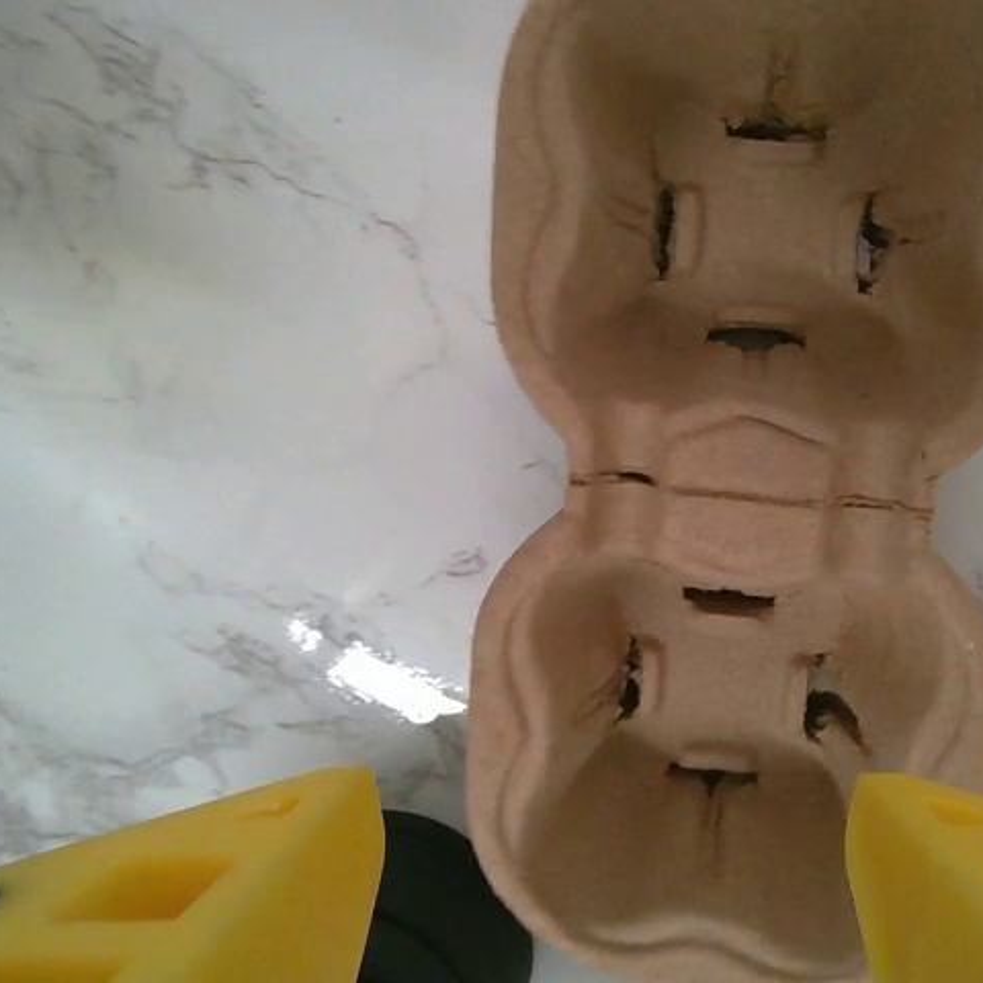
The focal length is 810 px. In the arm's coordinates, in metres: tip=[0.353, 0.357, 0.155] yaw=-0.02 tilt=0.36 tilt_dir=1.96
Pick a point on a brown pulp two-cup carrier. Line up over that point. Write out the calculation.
Brown pulp two-cup carrier: at (775, 510)
Spot straight below the gripper: (680, 600)
Error right in the picture ≈ 0.020 m
Error up in the picture ≈ 0.027 m
Picture right, in the arm's axes = (cos(yaw), sin(yaw)) = (cos(-0.02), sin(-0.02)) = (1.000, -0.020)
Picture up, in the arm's axes = (-sin(yaw), cos(yaw)) = (0.020, 1.000)
Move = error right · picture right + error up · picture up = 0.020 · (1.000, -0.020) + 0.027 · (0.020, 1.000) = (0.021, 0.027) m
Goal = tip + move = (0.353, 0.357) + (0.021, 0.027) = (0.374, 0.384) m
Length of the move = √(0.021² + 0.027²) = 0.034 m
Lined up before the move (within 0.02 m)? 0.034 ≥ 0.02, so no
